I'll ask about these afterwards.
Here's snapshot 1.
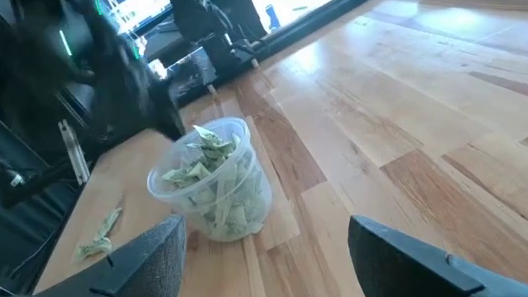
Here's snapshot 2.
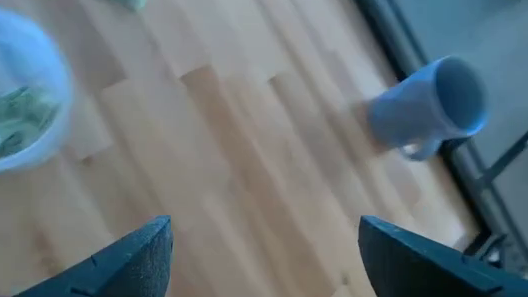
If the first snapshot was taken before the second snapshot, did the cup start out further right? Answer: No
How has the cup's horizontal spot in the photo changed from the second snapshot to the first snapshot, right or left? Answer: Left
